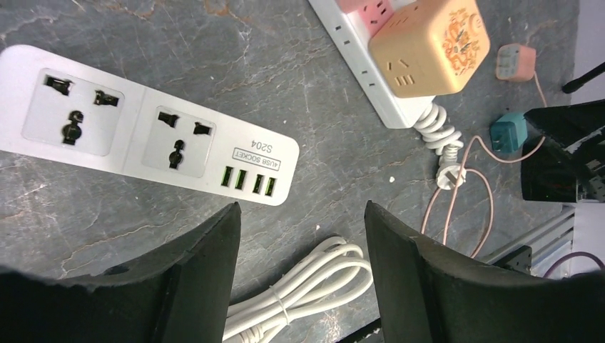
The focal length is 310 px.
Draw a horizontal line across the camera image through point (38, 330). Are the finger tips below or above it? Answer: Above
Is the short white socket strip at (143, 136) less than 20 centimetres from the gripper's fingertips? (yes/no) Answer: Yes
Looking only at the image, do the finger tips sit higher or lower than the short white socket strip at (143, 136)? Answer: Lower
